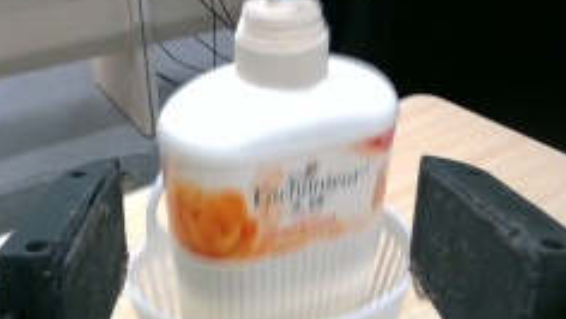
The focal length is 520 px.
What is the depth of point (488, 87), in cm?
121.0
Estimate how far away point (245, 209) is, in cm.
19.0
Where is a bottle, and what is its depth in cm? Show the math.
Position in the image: (274, 128)
Endpoints: (164, 106), (396, 106)
Apparent size = 396 − 164 = 232 px
Real size ≈ 8.8 cm
Distance = focal length × real size / apparent size = 520 × 8.8 / 232 = 19.7 cm
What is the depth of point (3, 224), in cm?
149.3
